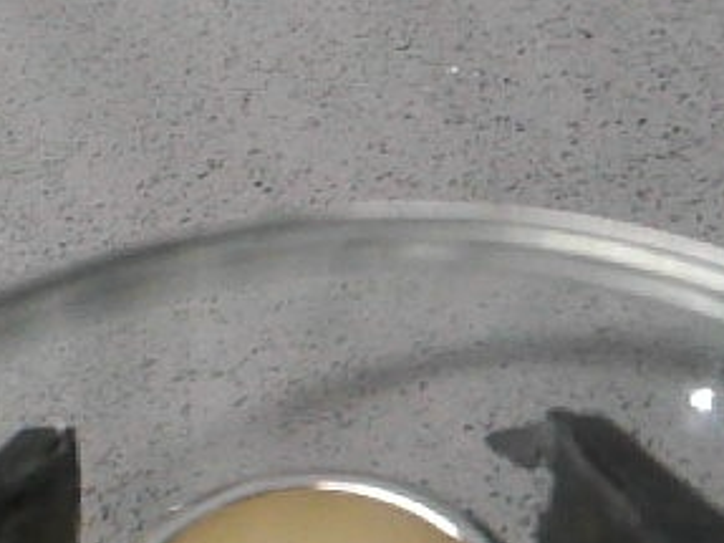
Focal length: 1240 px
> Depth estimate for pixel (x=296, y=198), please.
Approx. 34.6 cm
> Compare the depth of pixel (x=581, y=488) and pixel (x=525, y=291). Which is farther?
Pixel (x=525, y=291)
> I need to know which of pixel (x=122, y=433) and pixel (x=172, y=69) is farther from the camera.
Pixel (x=172, y=69)
